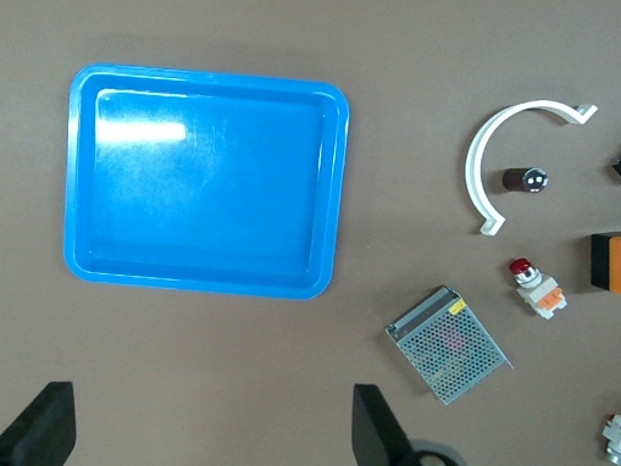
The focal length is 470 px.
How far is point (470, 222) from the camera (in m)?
0.614
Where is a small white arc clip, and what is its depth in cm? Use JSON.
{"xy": [576, 116], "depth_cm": 57.2}
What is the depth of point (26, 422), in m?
0.123
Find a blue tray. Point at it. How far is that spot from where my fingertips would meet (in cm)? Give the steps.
Where the fingertips would meet: at (213, 409), depth ≈ 16.4 cm
Blue tray: at (205, 176), depth ≈ 60.2 cm
Ahead = object depth − fingertip depth = 60.2 − 16.4 = 43.8 cm
Right of the fingertips ≈ -3.7 cm
Down from the fingertips ≈ -13.2 cm
Straight-line distance = √(ahead² + right² + down²) = √(43.8² + (-3.7)² + (-13.2)²) = 45.9 cm
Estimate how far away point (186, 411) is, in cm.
64.3
